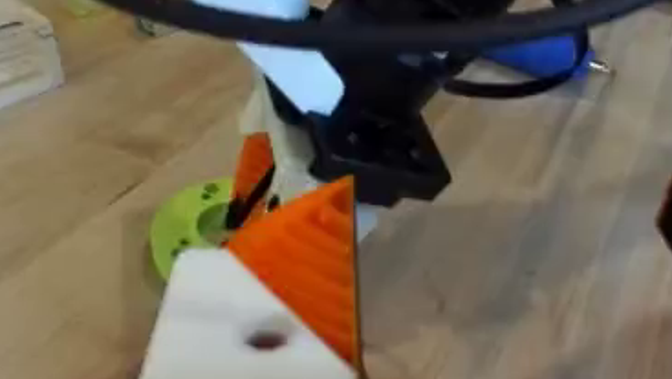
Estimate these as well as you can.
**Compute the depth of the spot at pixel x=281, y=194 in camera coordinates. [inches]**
10.7 in

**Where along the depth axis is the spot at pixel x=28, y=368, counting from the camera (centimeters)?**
32.8 cm

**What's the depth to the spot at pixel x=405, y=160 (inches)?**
10.3 in

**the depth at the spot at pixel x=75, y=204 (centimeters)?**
41.9 cm

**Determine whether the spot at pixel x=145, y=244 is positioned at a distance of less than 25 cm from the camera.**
No

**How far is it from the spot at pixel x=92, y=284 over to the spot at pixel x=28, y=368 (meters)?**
0.057 m

